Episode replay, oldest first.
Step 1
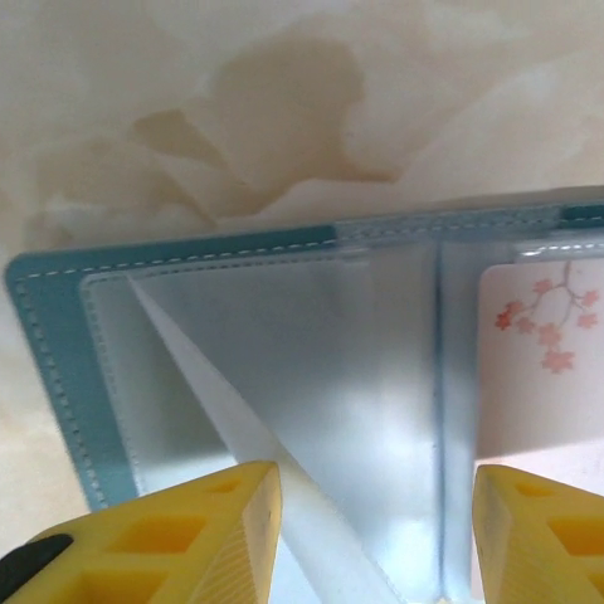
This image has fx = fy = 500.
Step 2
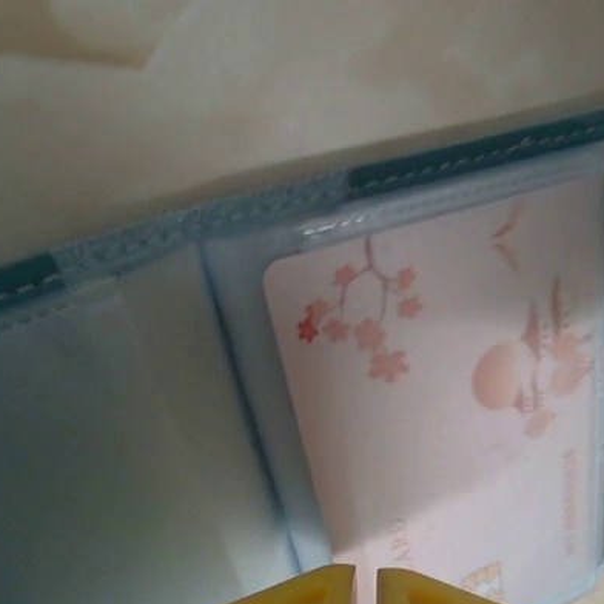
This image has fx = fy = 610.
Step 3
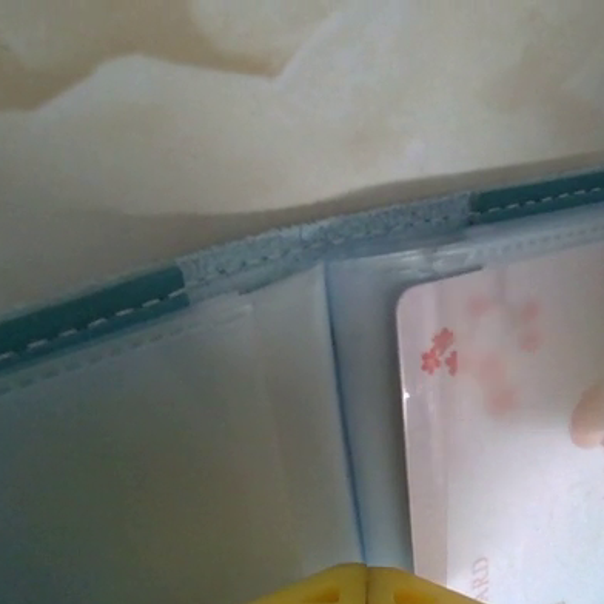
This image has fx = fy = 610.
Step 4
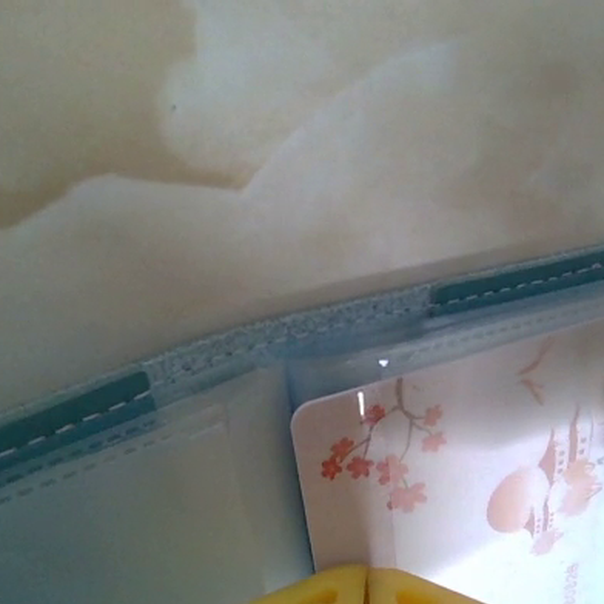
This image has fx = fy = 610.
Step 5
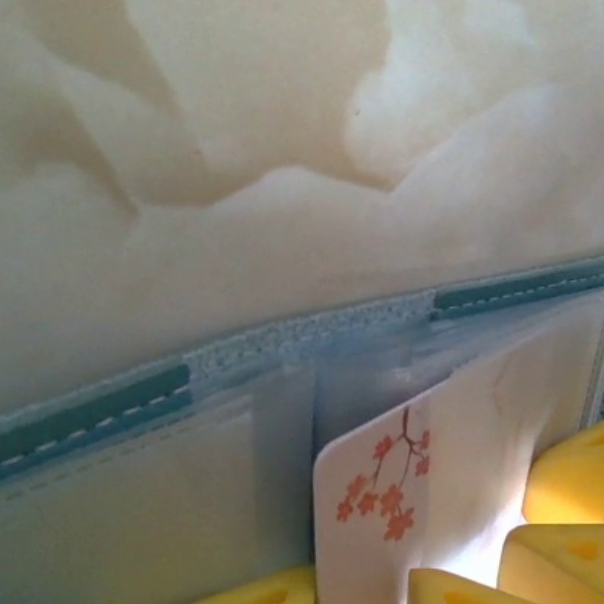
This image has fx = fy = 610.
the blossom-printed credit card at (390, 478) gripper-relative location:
right 0.3 centimeters, up 2.2 centimeters, forward 0.1 centimeters
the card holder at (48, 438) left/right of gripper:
left
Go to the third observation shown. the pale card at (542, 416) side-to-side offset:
right 2.7 centimeters
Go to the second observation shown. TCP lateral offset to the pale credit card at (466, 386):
right 1.7 centimeters
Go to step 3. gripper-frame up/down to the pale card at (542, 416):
up 2.5 centimeters
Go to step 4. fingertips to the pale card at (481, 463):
right 1.8 centimeters, up 1.6 centimeters, forward 1.3 centimeters
